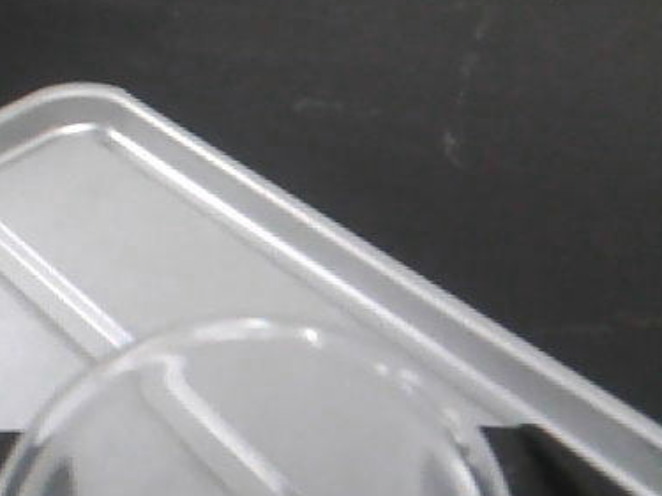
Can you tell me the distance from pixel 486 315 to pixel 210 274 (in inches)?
2.19

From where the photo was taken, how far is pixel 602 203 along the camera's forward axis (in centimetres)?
20.6

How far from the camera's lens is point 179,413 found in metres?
0.17

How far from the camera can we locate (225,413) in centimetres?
17.5

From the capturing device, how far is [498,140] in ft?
0.73

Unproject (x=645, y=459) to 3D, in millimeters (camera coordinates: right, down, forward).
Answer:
(52, 35, 151)

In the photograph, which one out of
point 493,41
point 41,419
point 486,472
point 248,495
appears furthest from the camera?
point 493,41

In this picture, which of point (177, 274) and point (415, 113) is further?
point (415, 113)

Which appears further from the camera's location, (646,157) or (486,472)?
(646,157)

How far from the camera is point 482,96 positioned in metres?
0.24

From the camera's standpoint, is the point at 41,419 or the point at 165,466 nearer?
the point at 41,419

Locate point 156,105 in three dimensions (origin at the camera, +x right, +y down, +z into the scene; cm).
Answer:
(-4.6, -3.8, 23.0)

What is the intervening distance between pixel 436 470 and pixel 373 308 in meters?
0.07

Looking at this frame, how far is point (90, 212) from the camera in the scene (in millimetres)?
190

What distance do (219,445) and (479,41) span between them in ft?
0.49

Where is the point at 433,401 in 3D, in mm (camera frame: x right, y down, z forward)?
(20, 30, 172)

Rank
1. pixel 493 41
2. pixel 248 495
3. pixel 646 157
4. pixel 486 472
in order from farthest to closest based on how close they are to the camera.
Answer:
1. pixel 493 41
2. pixel 646 157
3. pixel 248 495
4. pixel 486 472

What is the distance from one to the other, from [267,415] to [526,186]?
0.08 metres

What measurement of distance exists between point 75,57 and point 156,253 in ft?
0.31

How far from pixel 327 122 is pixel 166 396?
0.09 meters

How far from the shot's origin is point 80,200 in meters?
0.19

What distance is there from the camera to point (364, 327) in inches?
6.78

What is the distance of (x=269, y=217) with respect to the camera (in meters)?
0.19
